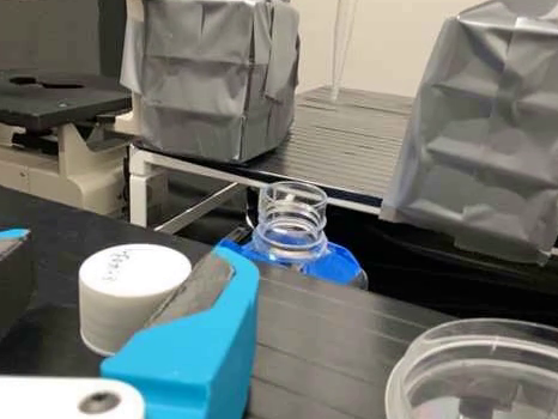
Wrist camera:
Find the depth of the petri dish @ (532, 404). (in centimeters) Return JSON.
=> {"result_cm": 17.7}
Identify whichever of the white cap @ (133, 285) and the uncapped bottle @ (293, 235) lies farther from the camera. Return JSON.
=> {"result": "uncapped bottle"}
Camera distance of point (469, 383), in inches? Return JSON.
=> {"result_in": 7.1}
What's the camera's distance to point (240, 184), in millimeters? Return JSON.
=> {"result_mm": 645}
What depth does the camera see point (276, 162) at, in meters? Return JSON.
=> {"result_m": 0.405}
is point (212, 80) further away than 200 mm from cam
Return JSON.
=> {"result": true}
